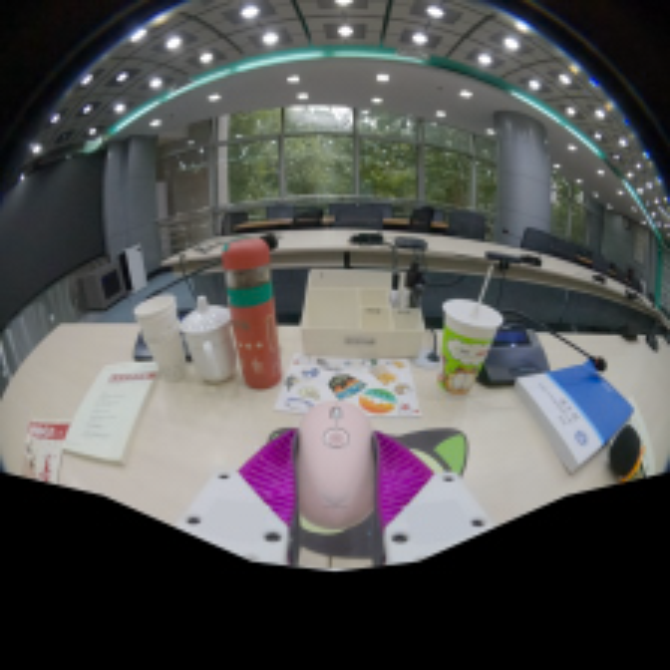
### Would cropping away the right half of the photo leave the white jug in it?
yes

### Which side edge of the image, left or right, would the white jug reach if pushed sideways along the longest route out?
right

